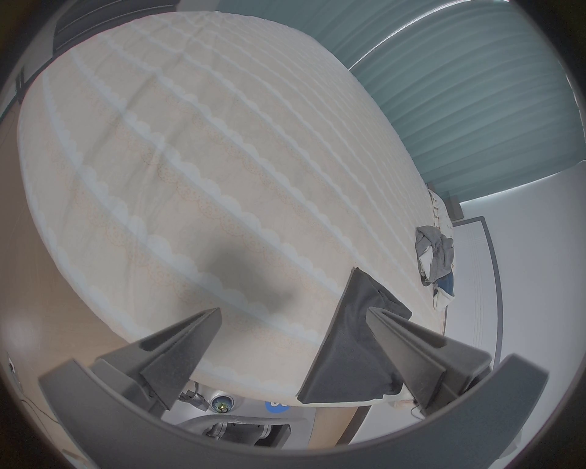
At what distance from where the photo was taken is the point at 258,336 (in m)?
0.15

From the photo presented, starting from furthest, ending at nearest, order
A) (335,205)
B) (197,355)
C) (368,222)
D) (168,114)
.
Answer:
(368,222) → (335,205) → (168,114) → (197,355)

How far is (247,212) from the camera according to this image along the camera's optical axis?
0.562 feet

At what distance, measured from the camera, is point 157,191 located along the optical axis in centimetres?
12.0

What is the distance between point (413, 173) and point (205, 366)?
1.22m

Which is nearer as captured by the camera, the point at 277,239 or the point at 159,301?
the point at 159,301

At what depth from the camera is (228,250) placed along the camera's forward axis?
0.15m

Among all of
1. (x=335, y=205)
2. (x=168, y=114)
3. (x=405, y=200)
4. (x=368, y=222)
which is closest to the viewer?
(x=168, y=114)

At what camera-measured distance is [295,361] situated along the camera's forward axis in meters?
0.17

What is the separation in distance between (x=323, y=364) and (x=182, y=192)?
26.3 centimetres

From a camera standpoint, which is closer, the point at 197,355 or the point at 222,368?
the point at 197,355

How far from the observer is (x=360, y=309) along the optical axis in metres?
0.23

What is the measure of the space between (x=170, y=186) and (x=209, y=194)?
0.04m

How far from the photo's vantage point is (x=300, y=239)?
0.673 feet

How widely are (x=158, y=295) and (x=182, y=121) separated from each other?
19.1 cm

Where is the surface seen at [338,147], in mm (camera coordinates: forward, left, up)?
(311, -102, 189)

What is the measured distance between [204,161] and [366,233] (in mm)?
298

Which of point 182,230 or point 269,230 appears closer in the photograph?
point 182,230

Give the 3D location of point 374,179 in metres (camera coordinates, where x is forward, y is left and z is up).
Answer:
(0.385, -0.223, 0.147)

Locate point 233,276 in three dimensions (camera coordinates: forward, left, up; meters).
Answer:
(0.150, 0.058, -0.042)

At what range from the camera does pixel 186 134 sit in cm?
14.3

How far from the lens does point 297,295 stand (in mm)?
186

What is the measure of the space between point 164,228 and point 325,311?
8.51 inches
